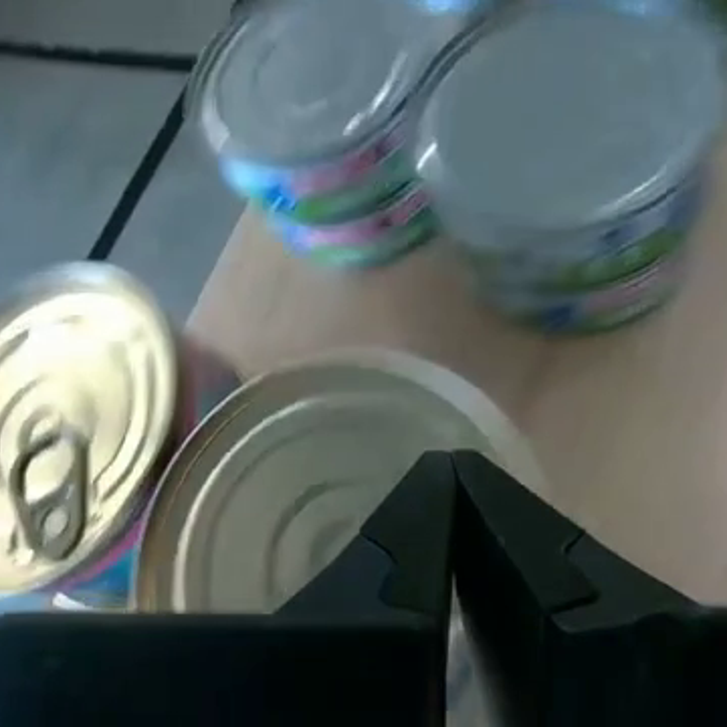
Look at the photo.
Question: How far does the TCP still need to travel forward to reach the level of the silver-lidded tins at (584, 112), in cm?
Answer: 8.0 cm

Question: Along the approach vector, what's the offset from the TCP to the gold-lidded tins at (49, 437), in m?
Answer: 0.047 m

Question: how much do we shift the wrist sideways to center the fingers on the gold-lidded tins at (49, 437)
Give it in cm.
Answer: 9.5 cm left

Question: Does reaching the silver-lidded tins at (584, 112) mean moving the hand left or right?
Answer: Right

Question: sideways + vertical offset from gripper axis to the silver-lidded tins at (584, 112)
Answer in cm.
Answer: 3.7 cm right, 6.0 cm up

